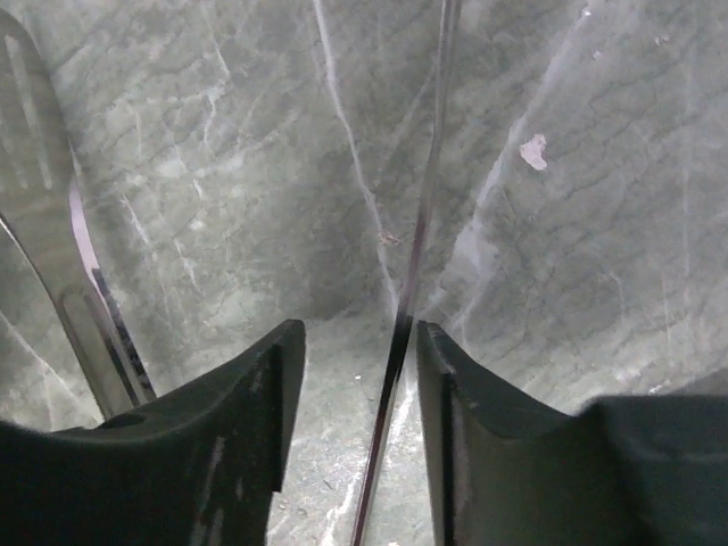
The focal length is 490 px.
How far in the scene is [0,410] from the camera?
7.34 inches

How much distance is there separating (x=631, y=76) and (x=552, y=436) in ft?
0.412

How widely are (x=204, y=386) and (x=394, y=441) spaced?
90 mm

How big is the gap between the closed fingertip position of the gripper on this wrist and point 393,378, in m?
0.022

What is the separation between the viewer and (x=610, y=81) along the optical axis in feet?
0.432

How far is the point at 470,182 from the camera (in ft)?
0.470

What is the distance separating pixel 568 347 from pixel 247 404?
0.103 meters

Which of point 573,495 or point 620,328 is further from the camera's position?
point 620,328

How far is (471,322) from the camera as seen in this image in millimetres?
152

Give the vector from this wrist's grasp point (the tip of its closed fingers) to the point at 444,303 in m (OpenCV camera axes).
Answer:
(0.026, -0.009, 0.003)

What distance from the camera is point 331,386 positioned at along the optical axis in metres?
0.164

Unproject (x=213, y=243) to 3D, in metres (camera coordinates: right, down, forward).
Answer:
(-0.048, -0.009, 0.159)

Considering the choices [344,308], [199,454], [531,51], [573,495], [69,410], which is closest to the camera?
[573,495]

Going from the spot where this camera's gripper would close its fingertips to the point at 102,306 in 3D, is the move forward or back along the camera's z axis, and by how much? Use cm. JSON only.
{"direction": "forward", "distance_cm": 1.9}

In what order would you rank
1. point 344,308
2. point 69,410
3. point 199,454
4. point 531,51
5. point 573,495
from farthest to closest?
point 69,410 → point 344,308 → point 531,51 → point 199,454 → point 573,495

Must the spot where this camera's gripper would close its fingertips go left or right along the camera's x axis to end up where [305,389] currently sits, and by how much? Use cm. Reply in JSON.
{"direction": "left", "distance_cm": 1.9}

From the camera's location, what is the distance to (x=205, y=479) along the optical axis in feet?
0.219

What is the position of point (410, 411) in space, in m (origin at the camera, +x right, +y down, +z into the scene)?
(0.015, 0.045, 0.161)

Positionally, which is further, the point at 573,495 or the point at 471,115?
the point at 471,115

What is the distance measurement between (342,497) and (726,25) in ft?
0.598

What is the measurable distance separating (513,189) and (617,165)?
29mm

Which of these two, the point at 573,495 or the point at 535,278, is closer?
the point at 573,495

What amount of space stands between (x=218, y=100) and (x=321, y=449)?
118 millimetres

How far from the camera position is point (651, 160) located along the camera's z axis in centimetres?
13.4

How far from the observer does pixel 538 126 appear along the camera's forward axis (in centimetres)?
13.7

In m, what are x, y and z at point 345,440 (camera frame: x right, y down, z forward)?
(-0.006, 0.057, 0.167)

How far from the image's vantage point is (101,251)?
0.166m
